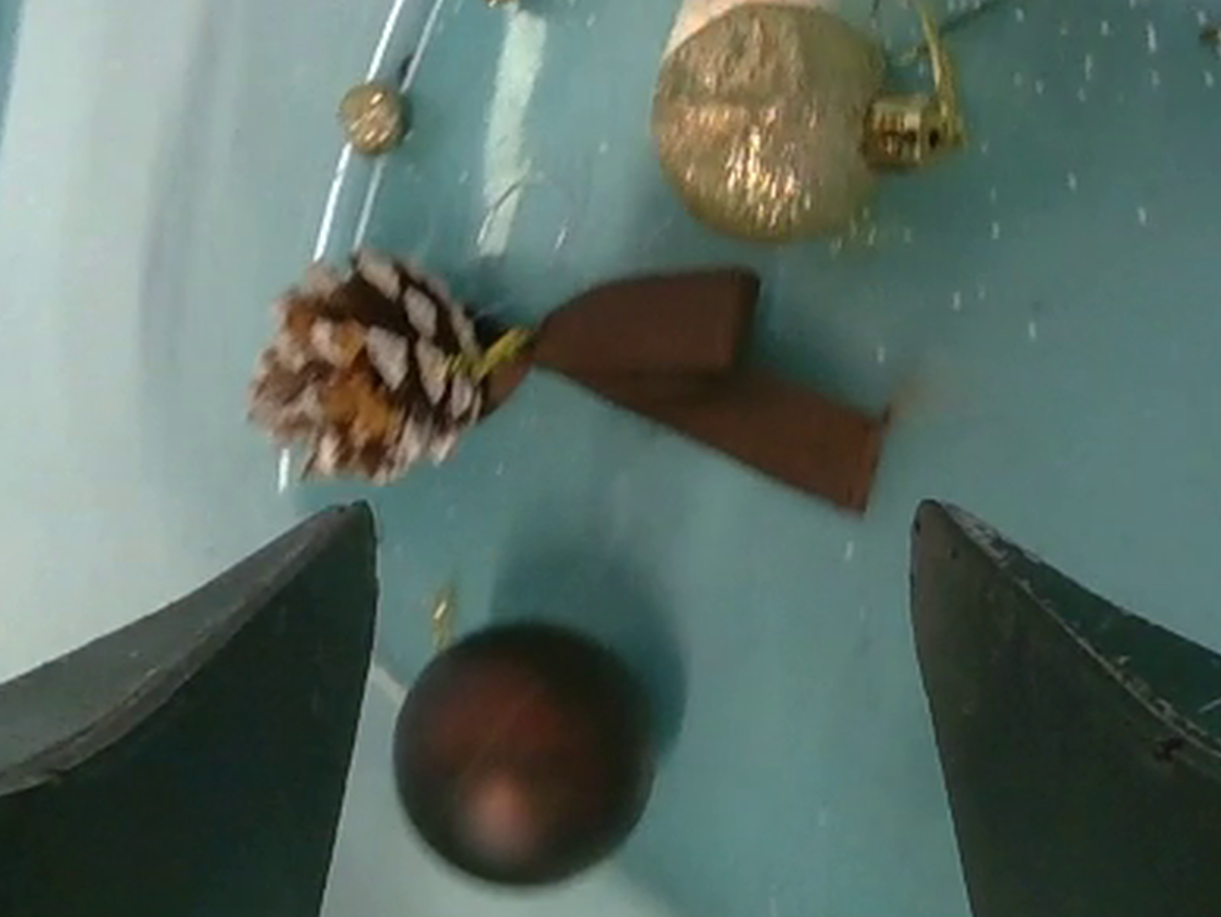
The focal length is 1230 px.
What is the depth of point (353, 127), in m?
0.260
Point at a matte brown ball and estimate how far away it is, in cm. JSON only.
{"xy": [525, 752], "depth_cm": 20.4}
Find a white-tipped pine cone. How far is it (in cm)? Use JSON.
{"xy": [375, 365], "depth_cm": 22.5}
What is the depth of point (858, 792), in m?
0.213
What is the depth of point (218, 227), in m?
0.303
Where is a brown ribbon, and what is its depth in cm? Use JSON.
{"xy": [736, 397], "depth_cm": 21.4}
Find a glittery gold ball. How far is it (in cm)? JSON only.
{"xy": [767, 117], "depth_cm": 18.4}
